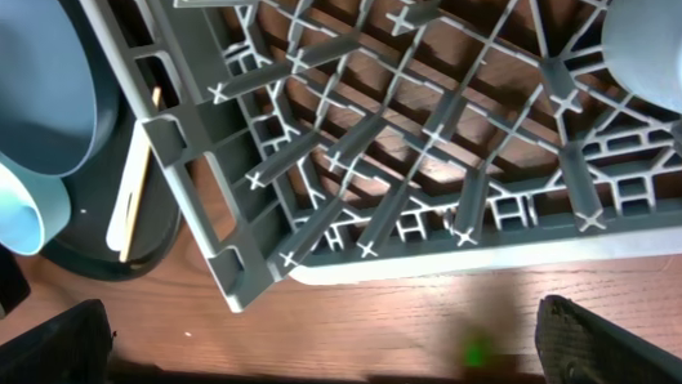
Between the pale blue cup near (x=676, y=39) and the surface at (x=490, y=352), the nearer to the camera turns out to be the pale blue cup near (x=676, y=39).
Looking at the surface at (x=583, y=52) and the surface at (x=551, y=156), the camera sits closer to the surface at (x=583, y=52).
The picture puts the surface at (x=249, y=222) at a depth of 306 millimetres.
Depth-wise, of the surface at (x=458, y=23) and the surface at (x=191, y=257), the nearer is the surface at (x=458, y=23).
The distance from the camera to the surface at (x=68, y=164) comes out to 383 millimetres.
